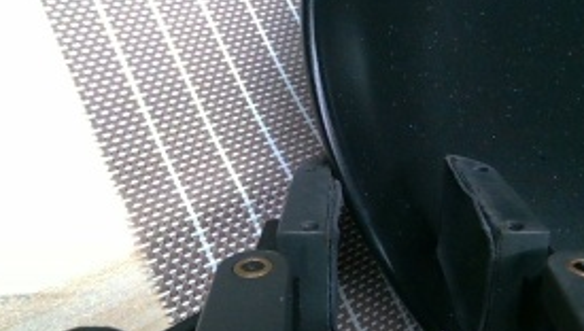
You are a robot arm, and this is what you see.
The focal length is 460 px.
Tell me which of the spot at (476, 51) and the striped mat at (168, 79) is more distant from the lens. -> the spot at (476, 51)
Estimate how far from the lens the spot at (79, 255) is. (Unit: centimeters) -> 10.5 cm
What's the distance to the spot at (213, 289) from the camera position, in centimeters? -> 6.6 cm
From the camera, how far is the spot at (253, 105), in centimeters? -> 12.7 cm
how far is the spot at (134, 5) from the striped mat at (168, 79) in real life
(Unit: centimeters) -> 2.3 cm
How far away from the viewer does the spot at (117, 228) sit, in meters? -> 0.108 m
